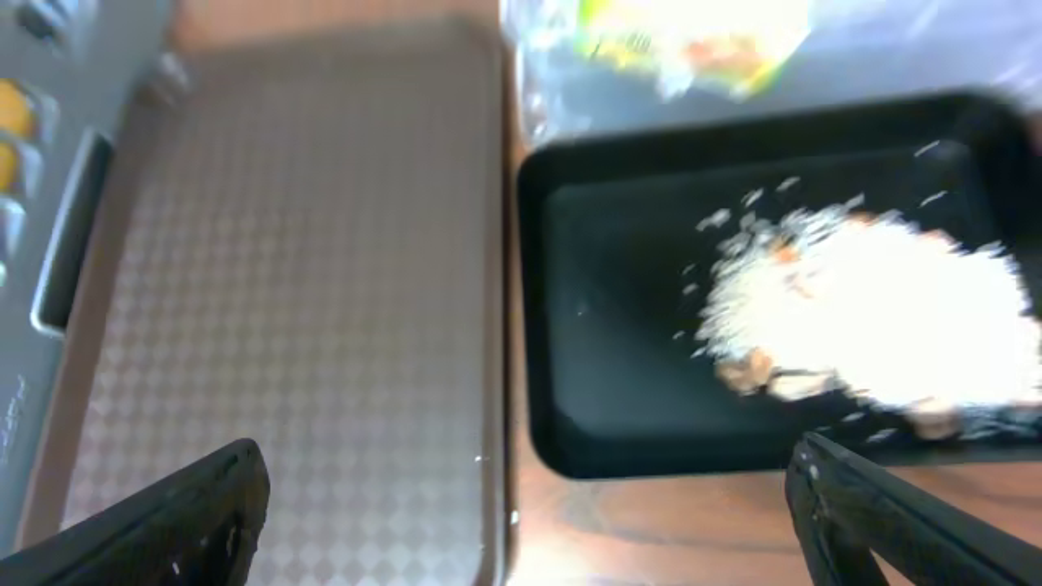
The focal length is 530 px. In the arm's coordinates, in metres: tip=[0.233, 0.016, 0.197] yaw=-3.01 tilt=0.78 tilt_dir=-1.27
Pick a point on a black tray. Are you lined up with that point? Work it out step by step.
Black tray: at (639, 415)
Going straight down, the gripper lands at: (577, 478)
Gap right in the image ≈ 0.032 m
Gap up in the image ≈ 0.032 m
Image right, in the arm's axes = (cos(yaw), sin(yaw)) = (cos(-3.01), sin(-3.01)) = (-0.991, -0.131)
Image up, in the arm's axes = (-sin(yaw), cos(yaw)) = (0.131, -0.991)
Move = gap right × image right + gap up × image up = 0.032 × (-0.991, -0.131) + 0.032 × (0.131, -0.991) = (-0.028, -0.036) m
New position = tip + move = (0.233, 0.016) + (-0.028, -0.036) = (0.205, -0.020) m
Distance to move = √((-0.028)² + (-0.036)²) = 0.046 m
Lined up (within 0.02 m)? 0.046 ≥ 0.02, so no
